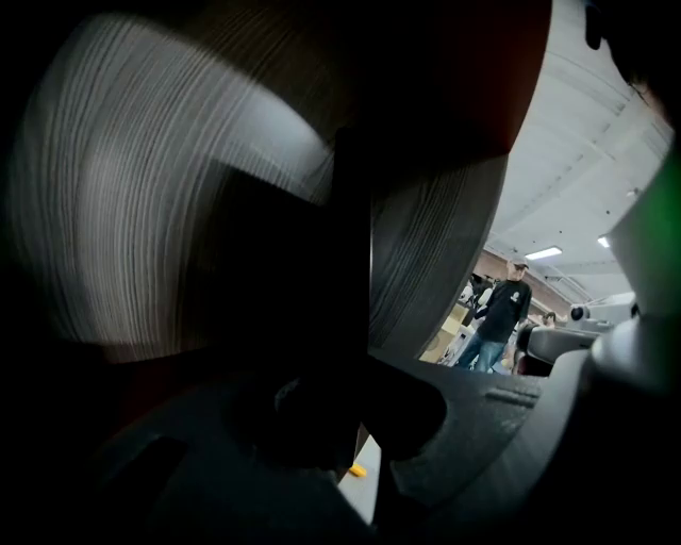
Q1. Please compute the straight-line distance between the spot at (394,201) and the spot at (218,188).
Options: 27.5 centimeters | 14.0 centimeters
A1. 14.0 centimeters

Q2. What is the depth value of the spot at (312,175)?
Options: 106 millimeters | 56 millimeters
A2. 106 millimeters

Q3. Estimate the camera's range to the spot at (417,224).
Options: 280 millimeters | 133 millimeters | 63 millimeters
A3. 133 millimeters

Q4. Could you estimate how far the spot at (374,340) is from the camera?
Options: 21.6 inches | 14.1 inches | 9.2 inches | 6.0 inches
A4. 6.0 inches

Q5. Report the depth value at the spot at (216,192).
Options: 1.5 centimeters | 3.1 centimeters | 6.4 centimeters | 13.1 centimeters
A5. 6.4 centimeters

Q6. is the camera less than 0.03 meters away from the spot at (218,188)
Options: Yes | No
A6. No

